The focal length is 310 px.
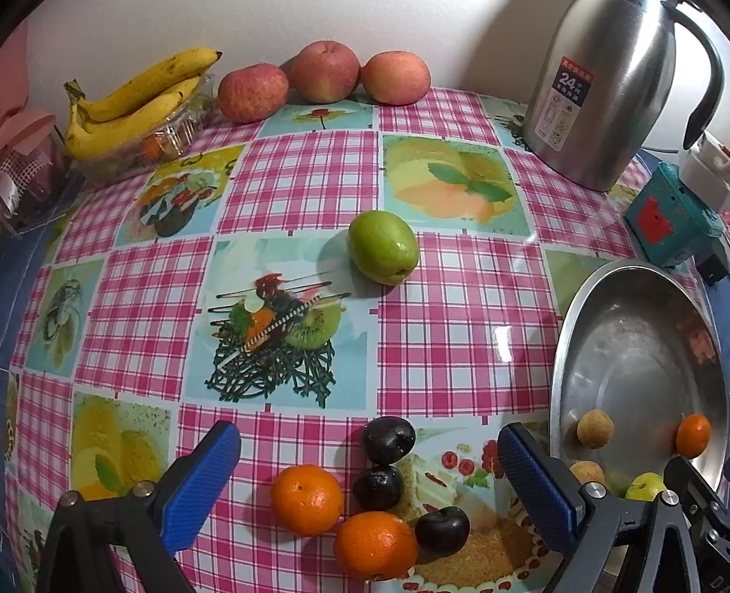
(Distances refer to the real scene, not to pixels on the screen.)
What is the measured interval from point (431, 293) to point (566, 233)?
13.8 centimetres

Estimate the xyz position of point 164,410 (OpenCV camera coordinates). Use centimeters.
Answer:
(-12.9, 6.9, 15.8)

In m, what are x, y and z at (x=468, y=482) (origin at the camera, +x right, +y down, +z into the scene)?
(0.057, 0.100, 0.140)

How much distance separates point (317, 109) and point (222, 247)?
0.657 ft

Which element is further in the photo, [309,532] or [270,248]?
[270,248]

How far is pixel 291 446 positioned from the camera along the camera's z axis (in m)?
0.15

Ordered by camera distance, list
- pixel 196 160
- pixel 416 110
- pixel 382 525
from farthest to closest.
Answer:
pixel 416 110 > pixel 196 160 > pixel 382 525

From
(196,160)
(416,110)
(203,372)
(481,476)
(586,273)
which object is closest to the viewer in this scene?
(481,476)

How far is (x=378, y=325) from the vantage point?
0.18 metres

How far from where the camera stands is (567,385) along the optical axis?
0.514 feet

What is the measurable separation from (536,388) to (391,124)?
26.4 centimetres

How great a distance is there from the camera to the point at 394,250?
16.7 cm

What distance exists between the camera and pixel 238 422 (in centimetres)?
15.7

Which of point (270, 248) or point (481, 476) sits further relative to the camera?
point (270, 248)

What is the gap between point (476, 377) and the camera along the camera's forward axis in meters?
0.17

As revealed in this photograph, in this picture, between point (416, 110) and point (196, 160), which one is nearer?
point (196, 160)

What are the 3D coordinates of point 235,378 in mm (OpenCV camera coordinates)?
(-77, 47, 169)

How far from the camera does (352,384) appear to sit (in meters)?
0.17

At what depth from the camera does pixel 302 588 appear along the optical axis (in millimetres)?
111

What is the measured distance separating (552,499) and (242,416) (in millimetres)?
158

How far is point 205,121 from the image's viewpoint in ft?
0.95

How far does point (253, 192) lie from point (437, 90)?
0.26m

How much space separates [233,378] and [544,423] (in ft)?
0.62
